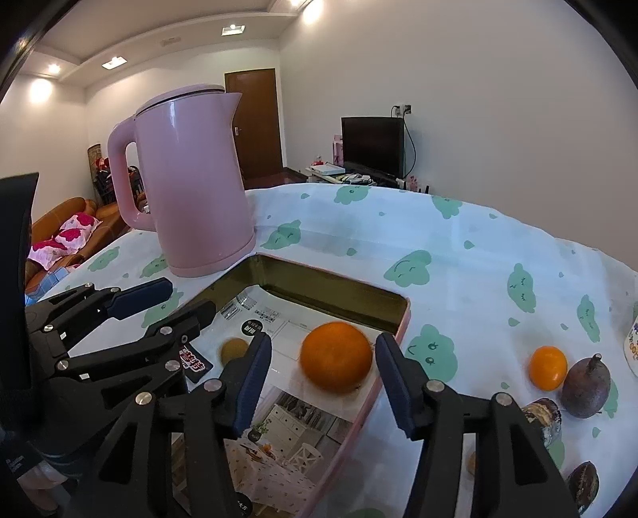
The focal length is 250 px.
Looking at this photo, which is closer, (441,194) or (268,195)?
(268,195)

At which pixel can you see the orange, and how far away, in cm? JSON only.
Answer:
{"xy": [337, 356], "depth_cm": 13.8}

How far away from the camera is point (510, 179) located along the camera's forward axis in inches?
35.55

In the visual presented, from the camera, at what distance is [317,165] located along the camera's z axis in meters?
2.213

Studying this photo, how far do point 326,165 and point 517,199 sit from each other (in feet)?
5.767

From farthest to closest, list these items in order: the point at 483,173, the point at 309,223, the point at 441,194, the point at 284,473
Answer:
1. the point at 441,194
2. the point at 483,173
3. the point at 309,223
4. the point at 284,473

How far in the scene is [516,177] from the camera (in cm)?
86.9

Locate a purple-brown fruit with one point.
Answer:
(585, 386)

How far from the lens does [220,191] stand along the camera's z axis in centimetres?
25.3

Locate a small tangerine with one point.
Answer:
(548, 366)

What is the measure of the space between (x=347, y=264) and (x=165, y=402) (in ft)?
0.794

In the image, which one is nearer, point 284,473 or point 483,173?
point 284,473

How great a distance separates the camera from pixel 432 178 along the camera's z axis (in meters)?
1.406

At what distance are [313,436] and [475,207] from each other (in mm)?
312

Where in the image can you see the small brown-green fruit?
(233, 348)

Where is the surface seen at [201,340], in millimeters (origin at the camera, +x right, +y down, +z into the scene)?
(-102, 55, 185)

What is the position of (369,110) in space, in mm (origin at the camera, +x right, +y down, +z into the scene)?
(400, -1382, 1694)

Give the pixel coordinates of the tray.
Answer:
(402, 319)

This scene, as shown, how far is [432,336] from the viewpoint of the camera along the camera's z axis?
0.188m

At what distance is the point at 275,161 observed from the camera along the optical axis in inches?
154.12

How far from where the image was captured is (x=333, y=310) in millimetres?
210

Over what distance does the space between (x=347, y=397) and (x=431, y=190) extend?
161.5cm
